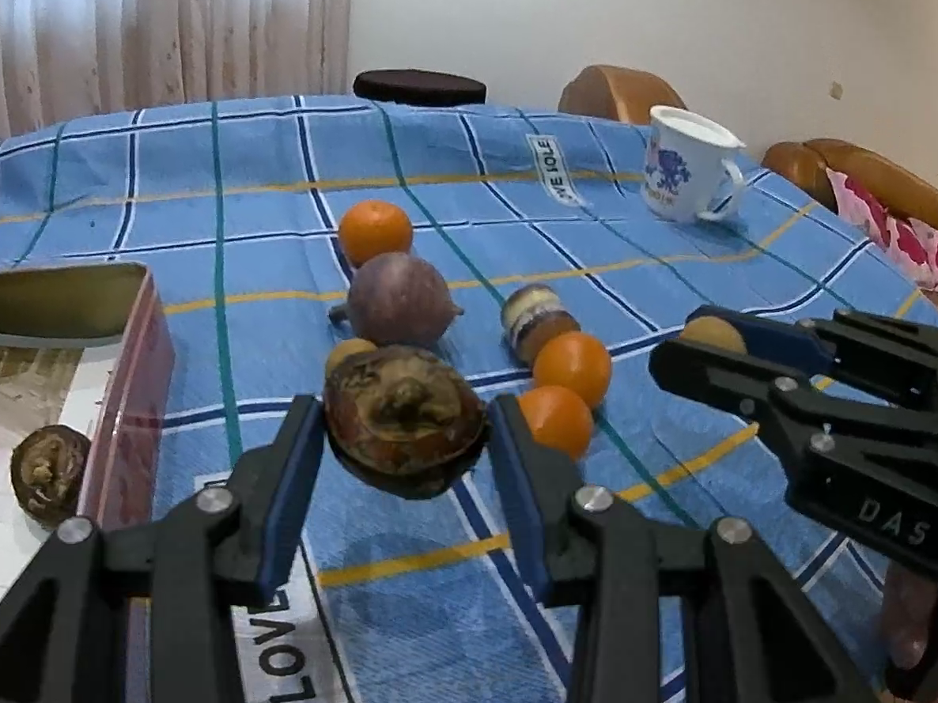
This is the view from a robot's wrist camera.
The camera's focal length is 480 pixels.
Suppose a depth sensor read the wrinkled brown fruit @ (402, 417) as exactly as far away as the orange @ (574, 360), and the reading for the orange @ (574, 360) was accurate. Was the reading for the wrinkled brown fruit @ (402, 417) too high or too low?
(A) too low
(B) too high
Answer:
B
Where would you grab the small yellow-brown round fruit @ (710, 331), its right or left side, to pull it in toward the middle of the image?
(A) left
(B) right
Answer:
A
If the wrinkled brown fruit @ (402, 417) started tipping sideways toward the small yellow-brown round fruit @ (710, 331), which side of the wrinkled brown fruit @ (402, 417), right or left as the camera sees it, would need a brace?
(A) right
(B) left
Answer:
A
